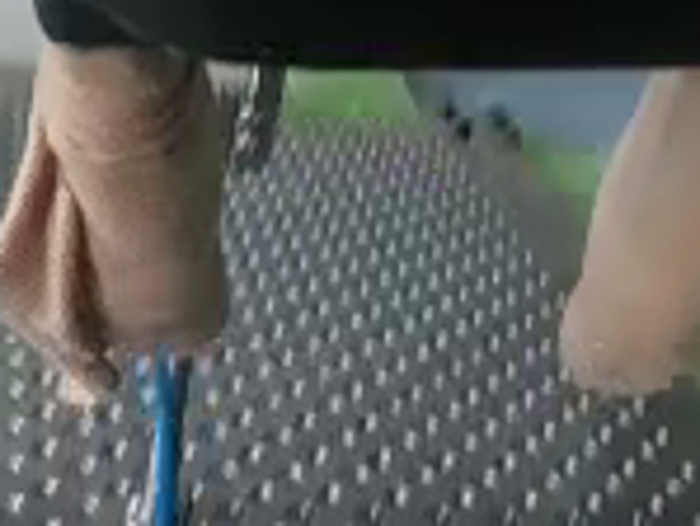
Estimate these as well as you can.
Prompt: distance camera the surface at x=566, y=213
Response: 65.6 cm

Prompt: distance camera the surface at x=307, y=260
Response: 55.8 cm

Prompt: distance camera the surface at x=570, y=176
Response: 70.9 cm

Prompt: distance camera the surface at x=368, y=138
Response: 70.6 cm

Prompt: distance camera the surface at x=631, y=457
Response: 46.3 cm

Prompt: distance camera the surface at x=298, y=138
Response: 68.8 cm

